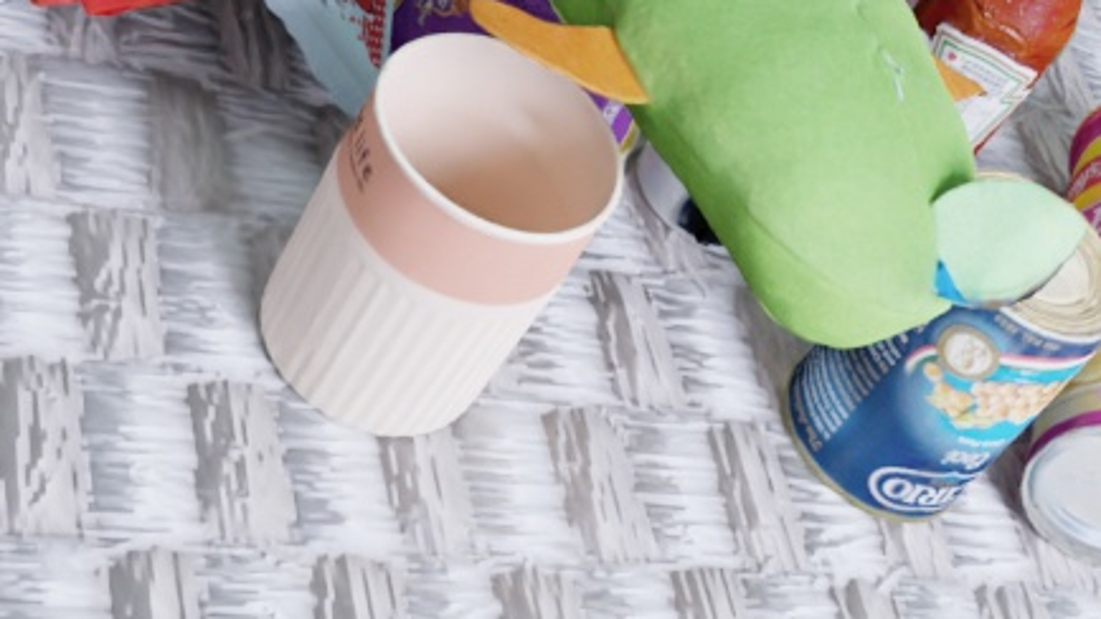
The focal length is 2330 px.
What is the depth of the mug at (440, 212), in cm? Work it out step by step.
Opposite edges: (539, 62), (337, 420)
True span: about 13.1 cm
Apparent span = sqrt((539 - 337)^2 + (420 - 62)^2) = 411 px
Distance from the camera = focal length * true span / apparent span = 2330 * 13.1 / 411 = 74.3 cm
